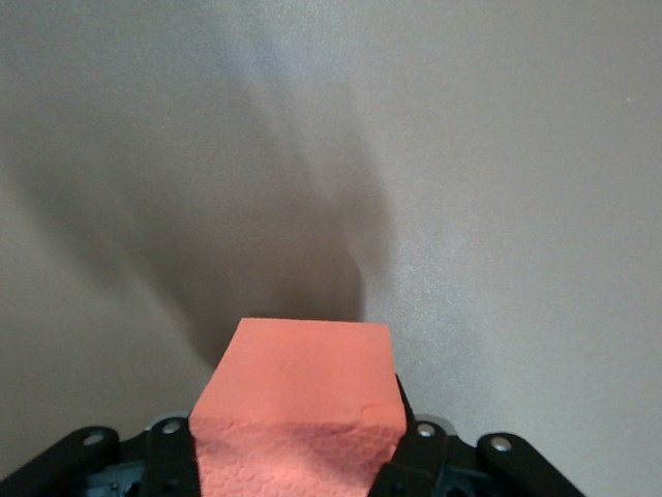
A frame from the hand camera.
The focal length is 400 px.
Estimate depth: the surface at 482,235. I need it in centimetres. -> The camera is 17.5 cm from the surface at 482,235.
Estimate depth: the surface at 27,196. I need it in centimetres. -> The camera is 16.1 cm from the surface at 27,196.
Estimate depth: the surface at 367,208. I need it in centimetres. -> The camera is 16.9 cm from the surface at 367,208.
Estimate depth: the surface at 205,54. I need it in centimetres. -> The camera is 14.9 cm from the surface at 205,54.
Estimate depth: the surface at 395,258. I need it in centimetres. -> The camera is 17.6 cm from the surface at 395,258.
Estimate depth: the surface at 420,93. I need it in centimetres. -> The camera is 15.6 cm from the surface at 420,93.
